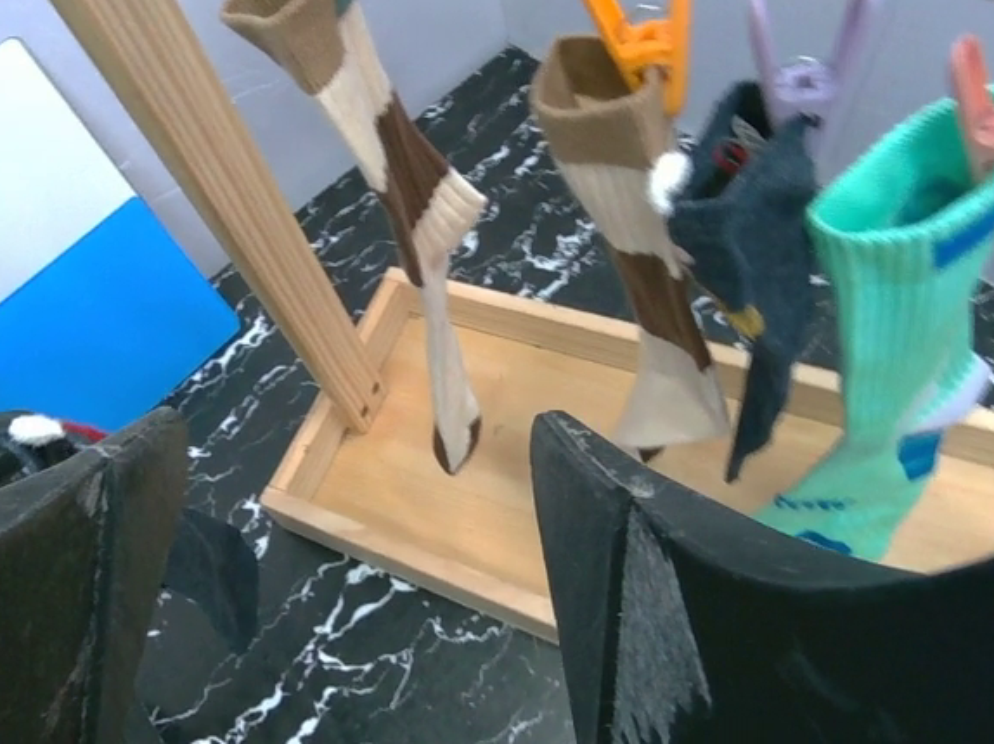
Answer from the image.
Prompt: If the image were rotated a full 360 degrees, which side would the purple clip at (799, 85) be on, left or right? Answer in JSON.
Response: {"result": "right"}

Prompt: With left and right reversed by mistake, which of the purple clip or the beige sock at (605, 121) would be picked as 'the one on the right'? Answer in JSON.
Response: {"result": "the beige sock"}

